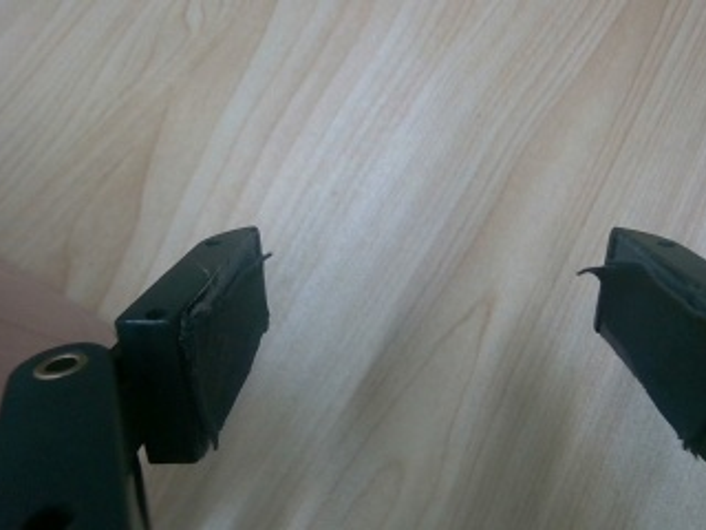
- Under 10 centimetres from the camera, the surface at (254, 403)?
- No
- Of the surface at (89, 36) and the surface at (634, 80), which one is farther from the camera? Answer in a sentence.
- It would be the surface at (89, 36).
- Tell me the distance from the viewpoint to the surface at (442, 361). [centimeters] Answer in a sentence.
- The surface at (442, 361) sits about 12.8 centimetres away.
